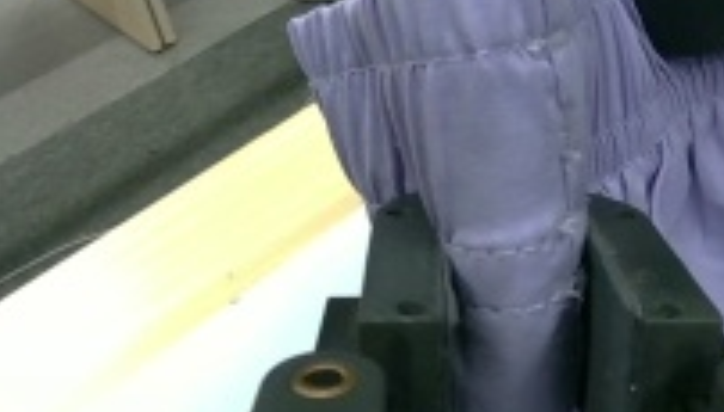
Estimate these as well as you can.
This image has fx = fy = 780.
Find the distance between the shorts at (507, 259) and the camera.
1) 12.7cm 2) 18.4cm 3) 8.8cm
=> 3) 8.8cm
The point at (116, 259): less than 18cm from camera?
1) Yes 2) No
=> 2) No
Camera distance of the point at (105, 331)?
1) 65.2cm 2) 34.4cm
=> 2) 34.4cm
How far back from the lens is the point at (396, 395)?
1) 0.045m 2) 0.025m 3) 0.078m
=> 3) 0.078m
